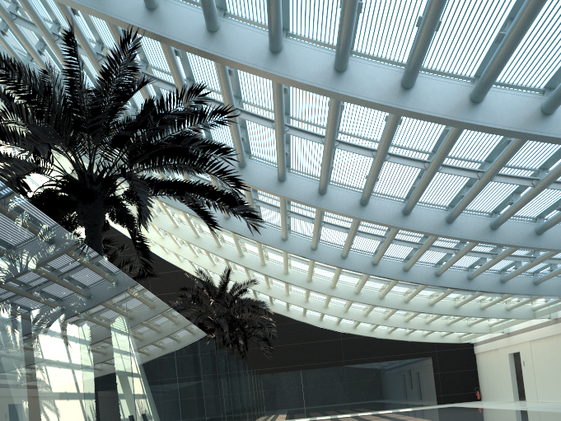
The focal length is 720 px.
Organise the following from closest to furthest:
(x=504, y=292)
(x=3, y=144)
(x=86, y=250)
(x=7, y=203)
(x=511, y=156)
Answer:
(x=7, y=203) < (x=86, y=250) < (x=3, y=144) < (x=511, y=156) < (x=504, y=292)

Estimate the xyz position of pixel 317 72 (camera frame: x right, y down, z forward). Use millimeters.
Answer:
(500, -1875, 10709)

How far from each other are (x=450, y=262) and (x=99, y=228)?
12.0 meters

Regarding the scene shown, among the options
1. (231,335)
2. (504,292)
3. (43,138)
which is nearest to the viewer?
(43,138)

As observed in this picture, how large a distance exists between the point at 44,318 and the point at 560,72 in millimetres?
8013

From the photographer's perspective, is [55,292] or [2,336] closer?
[2,336]

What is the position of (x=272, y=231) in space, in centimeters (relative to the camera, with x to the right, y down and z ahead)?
(-26, 65, 2263)

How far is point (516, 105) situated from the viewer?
10.5m

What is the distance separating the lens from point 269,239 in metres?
22.6

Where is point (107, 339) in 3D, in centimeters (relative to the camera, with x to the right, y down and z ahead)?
(-151, 111, 612)

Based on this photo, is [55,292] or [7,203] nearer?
[7,203]

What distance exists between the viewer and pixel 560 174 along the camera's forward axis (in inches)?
494

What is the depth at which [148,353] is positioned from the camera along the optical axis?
25.8ft

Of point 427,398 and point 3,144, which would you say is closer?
point 3,144

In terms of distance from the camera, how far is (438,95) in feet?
34.7

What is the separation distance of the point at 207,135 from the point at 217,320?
43.1 feet

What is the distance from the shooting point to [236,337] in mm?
37168

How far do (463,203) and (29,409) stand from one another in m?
12.1

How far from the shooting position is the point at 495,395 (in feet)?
120

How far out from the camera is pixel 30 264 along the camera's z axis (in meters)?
4.48

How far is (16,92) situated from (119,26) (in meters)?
1.83

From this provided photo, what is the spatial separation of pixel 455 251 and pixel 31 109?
12822mm

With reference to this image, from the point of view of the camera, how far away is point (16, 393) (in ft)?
12.7
